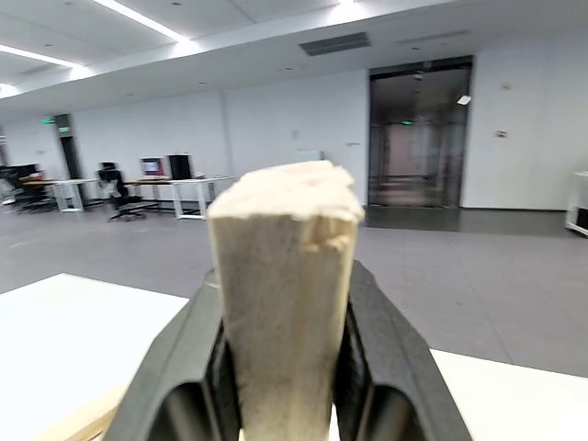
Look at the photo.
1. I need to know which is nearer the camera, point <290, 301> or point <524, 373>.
point <290, 301>
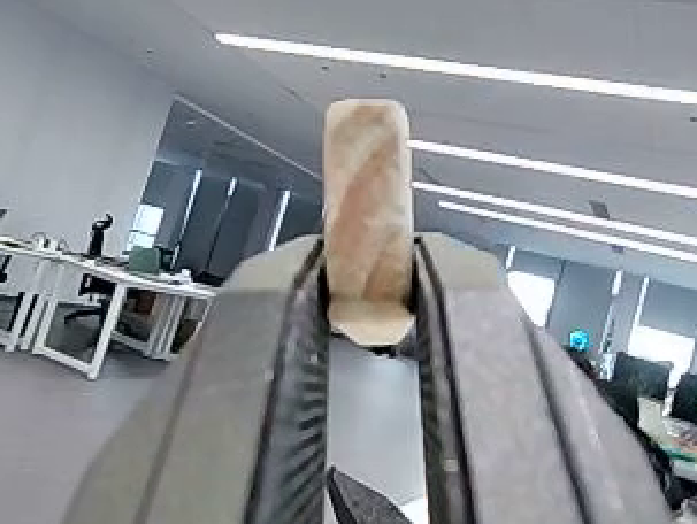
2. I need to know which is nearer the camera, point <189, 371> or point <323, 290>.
point <189, 371>
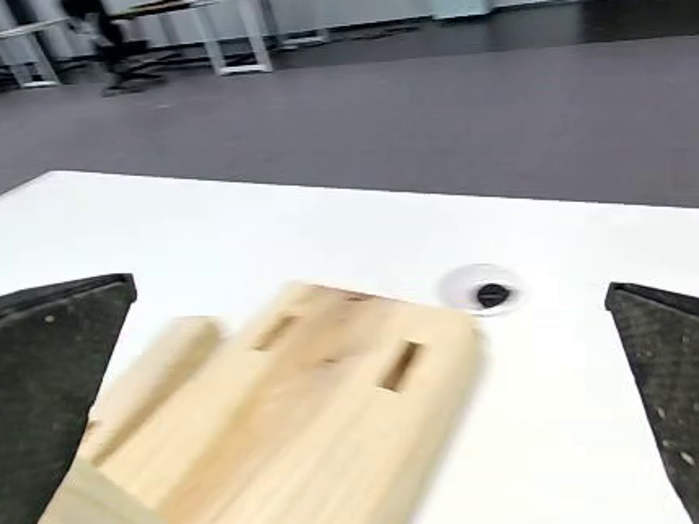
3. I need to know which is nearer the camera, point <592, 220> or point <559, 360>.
point <559, 360>
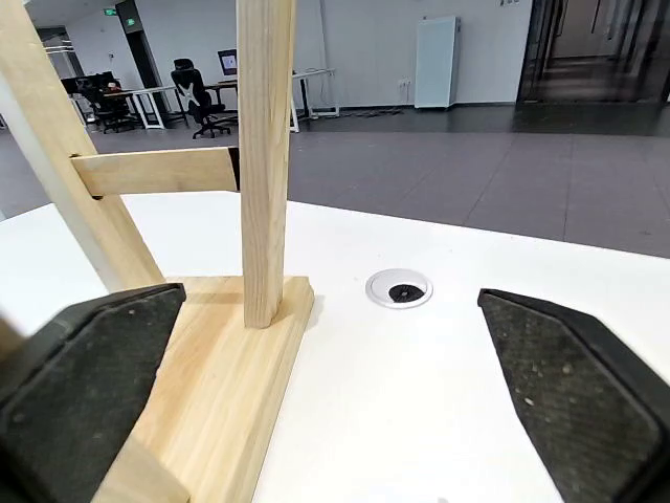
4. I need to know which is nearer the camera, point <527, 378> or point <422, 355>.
point <527, 378>
